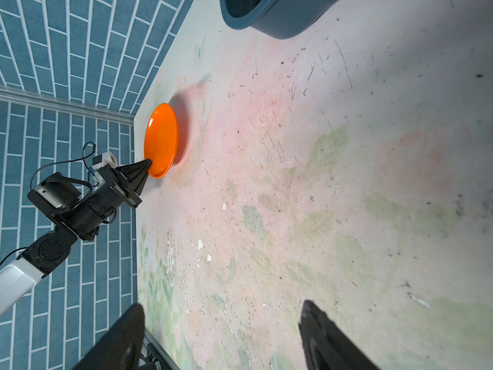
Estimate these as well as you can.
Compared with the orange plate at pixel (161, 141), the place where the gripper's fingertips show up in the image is lower.
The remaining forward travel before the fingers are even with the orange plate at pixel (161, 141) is 16.2 in.
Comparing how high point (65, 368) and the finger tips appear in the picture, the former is lower.
